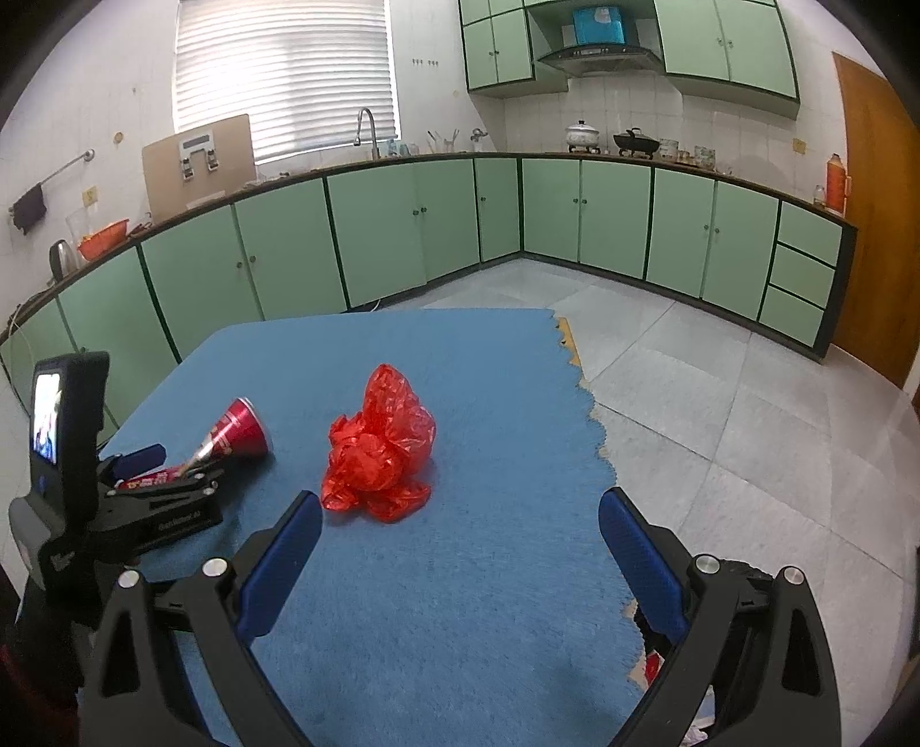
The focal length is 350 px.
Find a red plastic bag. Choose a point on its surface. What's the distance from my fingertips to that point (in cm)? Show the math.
Where the fingertips would meet: at (464, 489), depth ≈ 12.9 cm
Red plastic bag: at (381, 447), depth ≈ 21.4 cm
Ahead = object depth − fingertip depth = 21.4 − 12.9 = 8.5 cm
Right of the fingertips ≈ -5.1 cm
Down from the fingertips ≈ -0.2 cm
Straight-line distance = √(ahead² + right² + down²) = √(8.5² + (-5.1)² + (-0.2)²) = 9.9 cm
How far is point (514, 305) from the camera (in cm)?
170.8
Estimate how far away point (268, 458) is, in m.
0.258
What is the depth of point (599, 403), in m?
1.070
